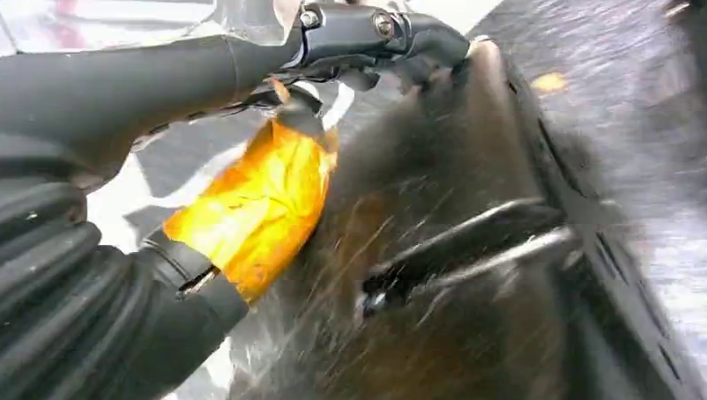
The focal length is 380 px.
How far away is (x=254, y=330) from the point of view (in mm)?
92

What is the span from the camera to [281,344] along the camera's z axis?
0.270 feet

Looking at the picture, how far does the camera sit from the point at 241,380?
0.087 metres

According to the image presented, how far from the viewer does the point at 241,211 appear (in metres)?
0.086
